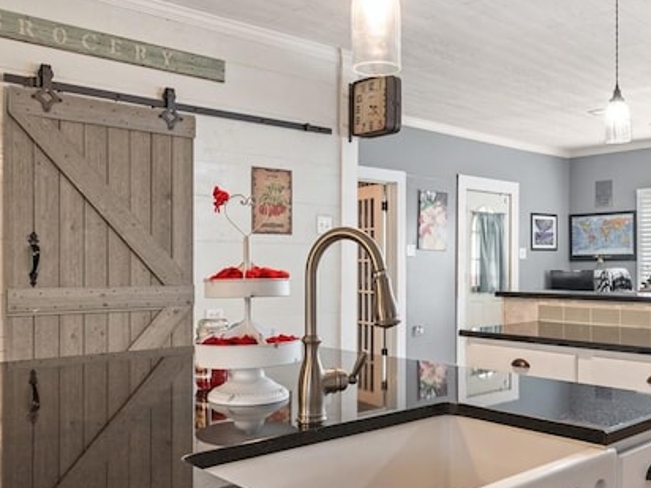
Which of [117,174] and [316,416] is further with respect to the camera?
[117,174]

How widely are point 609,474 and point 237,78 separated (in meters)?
3.20

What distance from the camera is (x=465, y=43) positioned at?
4.01 m

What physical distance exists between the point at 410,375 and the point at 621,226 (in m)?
6.13

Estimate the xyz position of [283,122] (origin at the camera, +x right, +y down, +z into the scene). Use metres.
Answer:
(-0.23, -0.69, 4.04)

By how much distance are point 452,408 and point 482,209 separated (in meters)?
5.41

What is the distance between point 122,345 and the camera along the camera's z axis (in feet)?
11.2

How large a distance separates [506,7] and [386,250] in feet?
9.02

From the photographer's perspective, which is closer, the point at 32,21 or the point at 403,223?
the point at 32,21

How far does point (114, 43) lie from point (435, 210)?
11.1 feet

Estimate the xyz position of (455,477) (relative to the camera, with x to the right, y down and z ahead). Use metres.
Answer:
(0.27, 0.49, 1.40)

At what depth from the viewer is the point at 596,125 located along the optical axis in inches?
243

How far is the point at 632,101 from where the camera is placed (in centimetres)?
529

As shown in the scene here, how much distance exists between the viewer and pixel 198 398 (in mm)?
1458

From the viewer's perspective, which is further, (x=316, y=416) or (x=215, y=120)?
(x=215, y=120)

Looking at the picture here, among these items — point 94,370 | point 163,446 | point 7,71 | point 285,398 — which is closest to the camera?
point 163,446

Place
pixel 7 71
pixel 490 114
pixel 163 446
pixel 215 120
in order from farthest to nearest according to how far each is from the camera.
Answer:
pixel 490 114 > pixel 215 120 > pixel 7 71 > pixel 163 446

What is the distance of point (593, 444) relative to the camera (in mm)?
1142

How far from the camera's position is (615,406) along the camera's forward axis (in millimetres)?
1328

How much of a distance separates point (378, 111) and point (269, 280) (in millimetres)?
2827

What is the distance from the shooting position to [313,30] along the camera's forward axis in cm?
391

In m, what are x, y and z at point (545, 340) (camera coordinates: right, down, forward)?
(0.92, 0.40, 2.81)

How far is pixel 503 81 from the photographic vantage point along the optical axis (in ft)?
15.8
